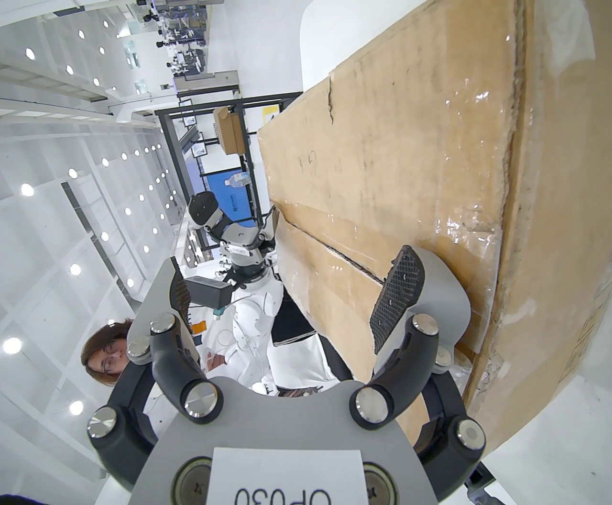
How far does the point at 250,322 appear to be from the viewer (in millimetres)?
477

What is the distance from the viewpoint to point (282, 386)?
1397 mm

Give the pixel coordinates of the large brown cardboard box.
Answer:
[382,143]

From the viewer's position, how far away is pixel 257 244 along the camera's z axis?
344 mm

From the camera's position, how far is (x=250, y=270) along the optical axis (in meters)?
0.39

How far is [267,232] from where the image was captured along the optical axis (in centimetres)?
34.2

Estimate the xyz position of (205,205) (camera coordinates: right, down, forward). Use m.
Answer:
(-0.132, -0.055, 0.343)

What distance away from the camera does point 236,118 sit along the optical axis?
1.17 metres

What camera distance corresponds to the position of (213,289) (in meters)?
0.31

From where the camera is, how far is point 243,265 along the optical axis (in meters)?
0.38

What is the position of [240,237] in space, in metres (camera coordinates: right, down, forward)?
(-0.083, -0.008, 0.352)
